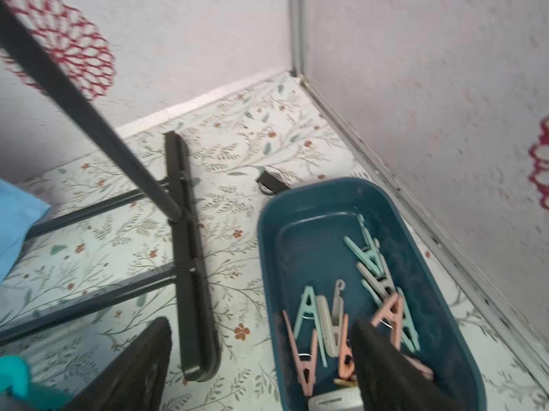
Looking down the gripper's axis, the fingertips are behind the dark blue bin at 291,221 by 23.0 cm.
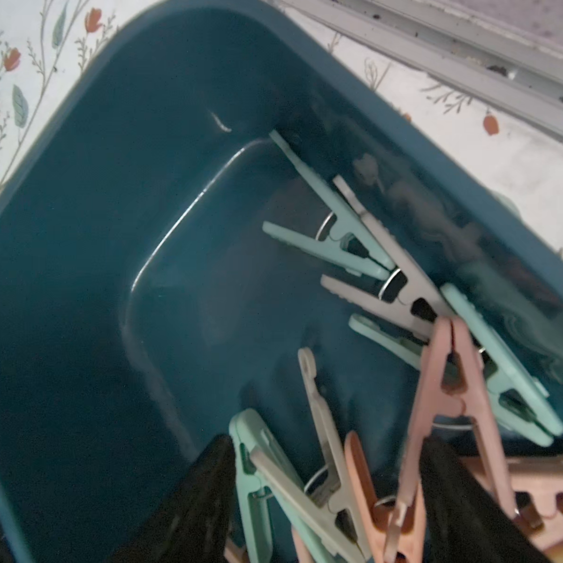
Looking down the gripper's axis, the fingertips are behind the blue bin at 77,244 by 6.5 cm.
